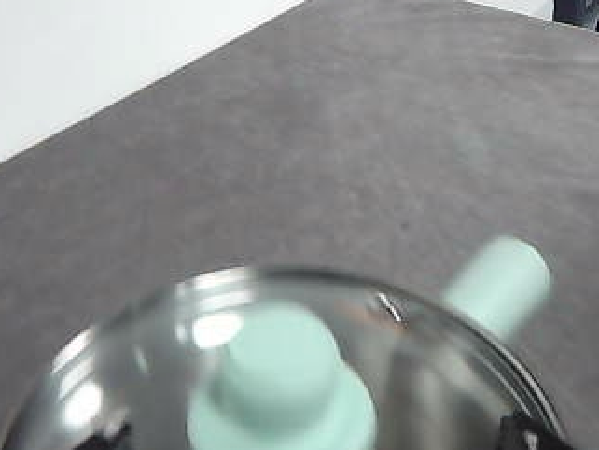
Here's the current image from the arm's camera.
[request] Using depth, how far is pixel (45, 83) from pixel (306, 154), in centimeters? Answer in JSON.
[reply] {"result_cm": 20.5}
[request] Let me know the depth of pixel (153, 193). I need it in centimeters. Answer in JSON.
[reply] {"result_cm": 59.8}
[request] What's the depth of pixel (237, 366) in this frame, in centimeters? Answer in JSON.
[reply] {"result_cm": 21.1}
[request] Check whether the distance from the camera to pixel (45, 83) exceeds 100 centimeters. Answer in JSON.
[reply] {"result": false}
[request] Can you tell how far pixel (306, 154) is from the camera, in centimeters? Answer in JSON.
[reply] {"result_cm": 63.7}
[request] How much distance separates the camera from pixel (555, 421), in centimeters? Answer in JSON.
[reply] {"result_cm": 25.5}
